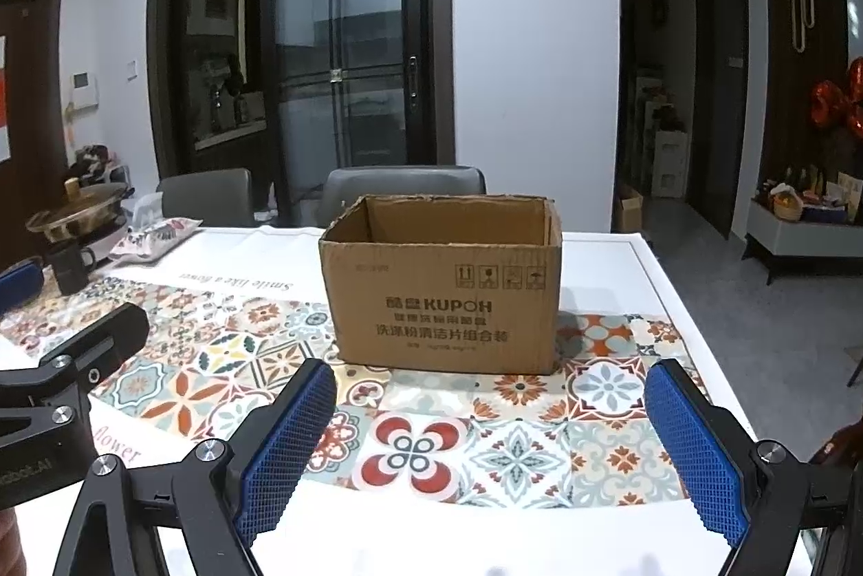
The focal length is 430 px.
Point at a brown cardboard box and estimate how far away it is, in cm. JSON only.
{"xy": [451, 283], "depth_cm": 38.5}
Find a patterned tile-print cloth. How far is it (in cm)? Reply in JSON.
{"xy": [570, 435], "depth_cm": 34.7}
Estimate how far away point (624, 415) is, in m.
0.366
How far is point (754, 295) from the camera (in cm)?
191.5
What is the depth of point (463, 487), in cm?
29.7
